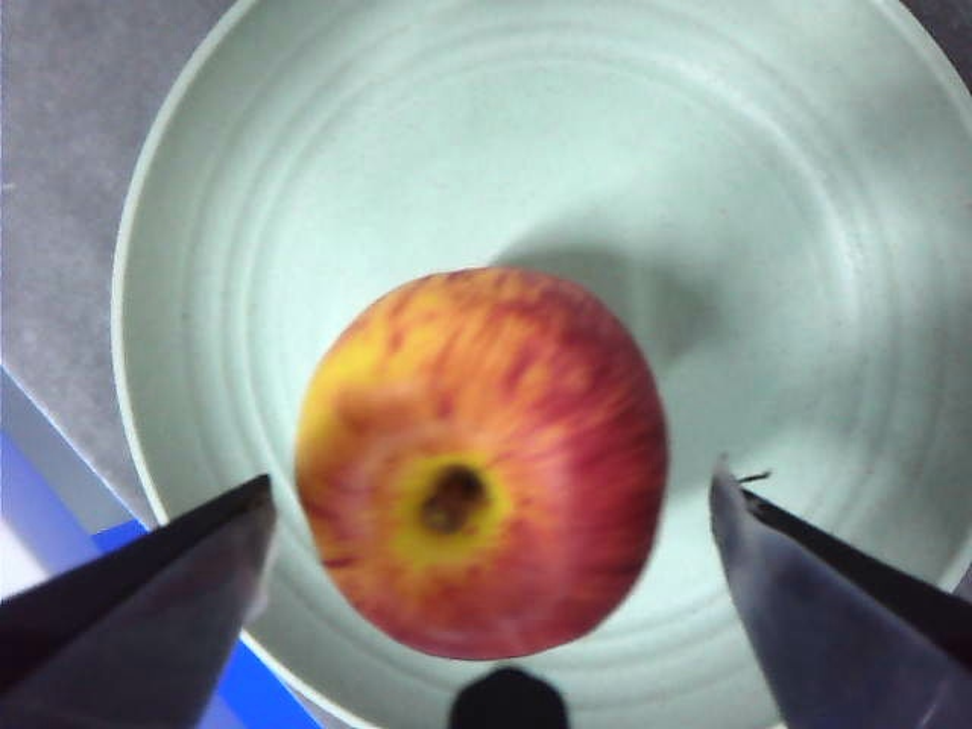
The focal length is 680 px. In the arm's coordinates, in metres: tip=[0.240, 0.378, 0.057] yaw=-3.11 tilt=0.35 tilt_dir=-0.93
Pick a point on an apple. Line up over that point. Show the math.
Apple: pixel (483, 465)
Going straight down, the gripper lands at: (497, 494)
Offset right in the image ≈ 0.002 m
Offset up in the image ≈ 0.012 m
Image right, in the arm's axes = (cos(yaw), sin(yaw)) = (cos(-3.11), sin(-3.11)) = (-1.000, -0.032)
Image up, in the arm's axes = (-sin(yaw), cos(yaw)) = (0.032, -1.000)
Move = offset right · image right + offset up · image up = 0.002 · (-1.000, -0.032) + 0.012 · (0.032, -1.000) = (-0.002, -0.012) m
New position = tip + move = (0.240, 0.378) + (-0.002, -0.012) = (0.238, 0.366) m
Distance to move = √((-0.002)² + (-0.012)²) = 0.012 m
Lined up already (within 0.02 m)? 0.012 < 0.02, so yes
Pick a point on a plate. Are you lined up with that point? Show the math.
Plate: pixel (609, 184)
Going straight down, the gripper lands at: (497, 494)
Offset right in the image ≈ 0.018 m
Offset up in the image ≈ 0.065 m
Image right, in the arm's axes = (cos(yaw), sin(yaw)) = (cos(-3.11), sin(-3.11)) = (-1.000, -0.032)
Image up, in the arm's axes = (-sin(yaw), cos(yaw)) = (0.032, -1.000)
Move = offset right · image right + offset up · image up = 0.018 · (-1.000, -0.032) + 0.065 · (0.032, -1.000) = (-0.016, -0.066) m
New position = tip + move = (0.240, 0.378) + (-0.016, -0.066) = (0.224, 0.312) m
Distance to move = √((-0.016)² + (-0.066)²) = 0.068 m
Lined up (within 0.02 m)? 0.068 ≥ 0.02, so no
